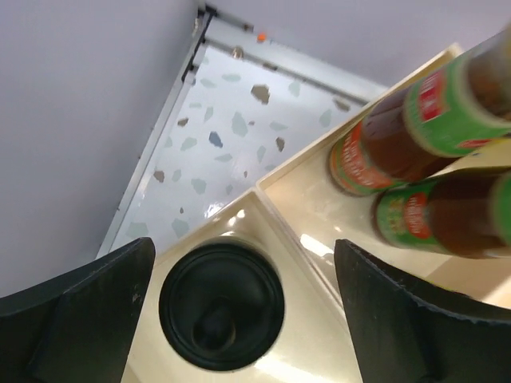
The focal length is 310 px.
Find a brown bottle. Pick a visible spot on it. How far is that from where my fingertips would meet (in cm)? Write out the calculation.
Where the fingertips would meet: at (243, 245), depth: about 14.8 cm
Brown bottle: at (426, 125), depth: about 13.3 cm
Forward = object depth - fingertip depth = 13.3 - 14.8 = -1.5 cm
Right of the fingertips: about 8.0 cm
Down from the fingertips: about -5.4 cm
Straight-line distance = sqrt(forward^2 + right^2 + down^2) = sqrt((-1.5)^2 + 8.0^2 + (-5.4)^2) = 9.8 cm
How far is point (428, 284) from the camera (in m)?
0.091
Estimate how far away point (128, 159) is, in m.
0.281
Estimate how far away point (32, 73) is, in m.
0.151
